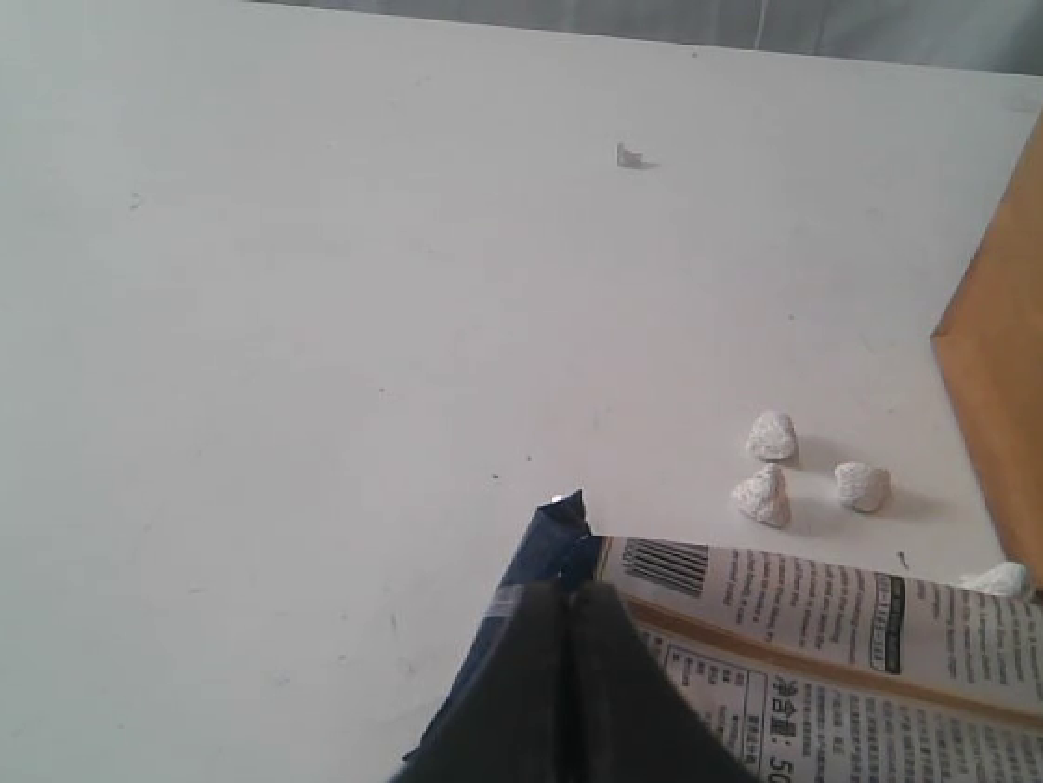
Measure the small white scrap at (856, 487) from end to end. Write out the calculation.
Real size ~ 1.6 cm
Opposite edges: (837, 487), (889, 487)
Apparent size = 889 - 837 = 52 px
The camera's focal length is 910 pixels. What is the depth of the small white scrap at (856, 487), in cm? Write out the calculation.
Depth = focal length * real size / apparent size = 910 * 1.6 / 52 = 28.0 cm
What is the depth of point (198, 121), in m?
0.478
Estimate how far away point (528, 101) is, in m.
0.514
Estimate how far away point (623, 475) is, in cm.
29.8
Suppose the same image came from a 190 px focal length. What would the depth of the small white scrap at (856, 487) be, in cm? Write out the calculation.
Depth = focal length * real size / apparent size = 190 * 1.6 / 52 = 5.8 cm
